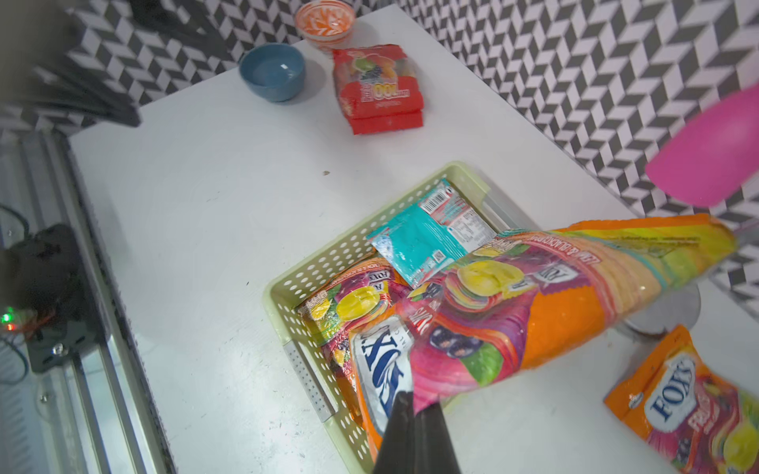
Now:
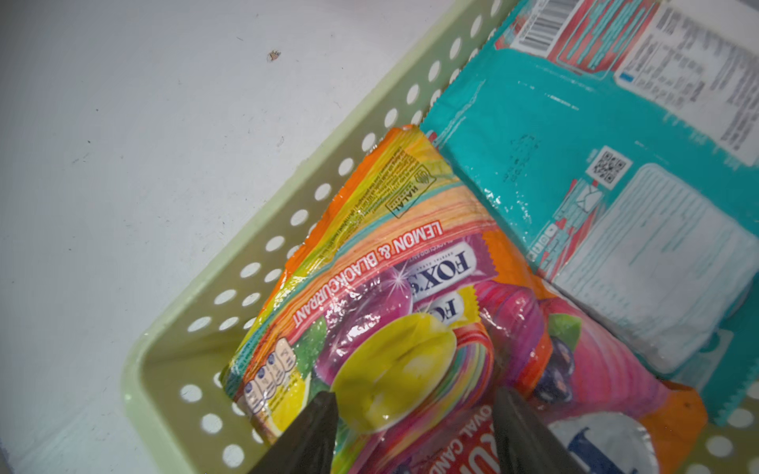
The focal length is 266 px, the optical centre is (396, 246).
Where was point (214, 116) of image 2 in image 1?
[284, 193]
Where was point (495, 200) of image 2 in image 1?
[396, 256]
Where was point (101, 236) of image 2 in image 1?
[214, 238]
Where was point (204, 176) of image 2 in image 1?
[274, 220]
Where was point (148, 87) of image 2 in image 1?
[253, 172]
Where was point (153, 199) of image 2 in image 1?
[245, 226]
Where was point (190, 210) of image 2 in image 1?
[263, 235]
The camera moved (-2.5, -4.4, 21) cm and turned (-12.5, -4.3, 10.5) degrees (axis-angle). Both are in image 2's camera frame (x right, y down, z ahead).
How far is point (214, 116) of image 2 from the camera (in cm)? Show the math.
In image 1: (284, 193)
Lens distortion: small
With the camera's turn undone = (284, 193) rotated by (12.5, 4.3, -10.5) degrees = (287, 153)
Parallax in x = 287 - 214 = 73 px
Pixels from centre = 287 - 396 = -109 px
Depth = (focal length × move right - pixels from centre × move ahead) / parallax = (266 × (-2.5) - (-109) × 21) / 73 = (-665 - (-2289)) / 73 = 1624 / 73 = 22.2 cm
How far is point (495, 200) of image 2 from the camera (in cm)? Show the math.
In image 1: (396, 256)
Lens distortion: small
With the camera's turn undone = (396, 256) rotated by (12.5, 4.3, -10.5) degrees = (413, 196)
Parallax in x = 413 - 495 = -82 px
Pixels from centre = 413 - 396 = 17 px
Depth = (focal length × move right - pixels from centre × move ahead) / parallax = (266 × (-2.5) - 17 × 21) / (-82) = (-665 - 357) / (-82) = -1022 / (-82) = 12.5 cm
